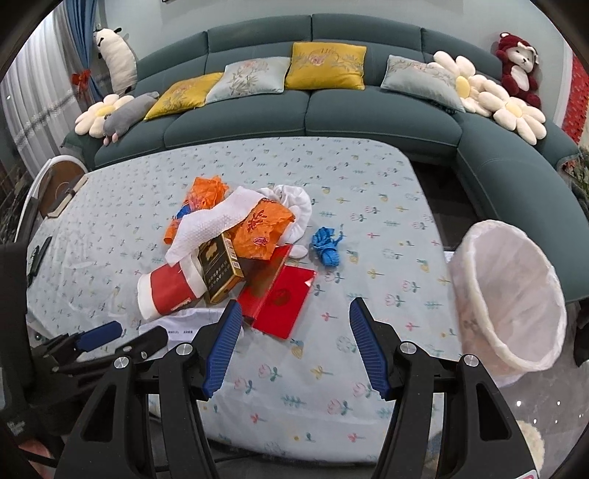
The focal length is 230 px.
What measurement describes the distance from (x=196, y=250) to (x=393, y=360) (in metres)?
0.276

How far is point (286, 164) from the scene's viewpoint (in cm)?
43.8

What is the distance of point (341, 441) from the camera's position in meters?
0.156

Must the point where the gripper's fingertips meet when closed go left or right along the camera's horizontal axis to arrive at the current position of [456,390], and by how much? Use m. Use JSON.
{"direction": "right", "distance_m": 0.058}

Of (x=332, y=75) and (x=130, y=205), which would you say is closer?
(x=130, y=205)

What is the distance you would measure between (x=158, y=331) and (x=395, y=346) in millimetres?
165

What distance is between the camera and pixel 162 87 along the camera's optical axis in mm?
1127

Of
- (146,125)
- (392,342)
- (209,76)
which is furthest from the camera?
(209,76)

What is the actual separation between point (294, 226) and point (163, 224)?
24.3cm

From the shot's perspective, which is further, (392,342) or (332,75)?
(332,75)

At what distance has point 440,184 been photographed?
3.429 ft

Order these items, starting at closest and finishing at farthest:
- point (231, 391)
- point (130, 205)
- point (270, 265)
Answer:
point (231, 391) < point (270, 265) < point (130, 205)

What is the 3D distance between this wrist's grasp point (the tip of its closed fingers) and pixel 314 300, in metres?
0.130

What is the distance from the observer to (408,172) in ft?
1.308

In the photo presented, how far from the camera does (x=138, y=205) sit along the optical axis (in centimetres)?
40.9

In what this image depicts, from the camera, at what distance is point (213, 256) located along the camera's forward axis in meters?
0.272

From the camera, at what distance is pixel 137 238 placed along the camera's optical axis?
0.345 m

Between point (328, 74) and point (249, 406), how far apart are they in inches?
48.48

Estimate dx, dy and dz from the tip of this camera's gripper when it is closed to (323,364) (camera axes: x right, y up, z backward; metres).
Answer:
(0.026, -0.082, -0.080)

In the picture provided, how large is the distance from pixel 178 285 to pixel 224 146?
1.400 ft

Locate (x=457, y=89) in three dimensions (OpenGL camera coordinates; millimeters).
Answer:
(956, 936, -844)

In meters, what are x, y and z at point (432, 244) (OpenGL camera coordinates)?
(0.196, 0.004, -0.287)

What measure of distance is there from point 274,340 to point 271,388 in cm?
5.3

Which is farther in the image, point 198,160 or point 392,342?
point 198,160

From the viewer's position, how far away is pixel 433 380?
58 millimetres

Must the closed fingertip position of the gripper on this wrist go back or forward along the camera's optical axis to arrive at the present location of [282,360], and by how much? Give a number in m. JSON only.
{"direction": "forward", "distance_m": 0.086}

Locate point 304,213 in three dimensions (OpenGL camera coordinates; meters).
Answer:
(0.011, 0.045, -0.308)
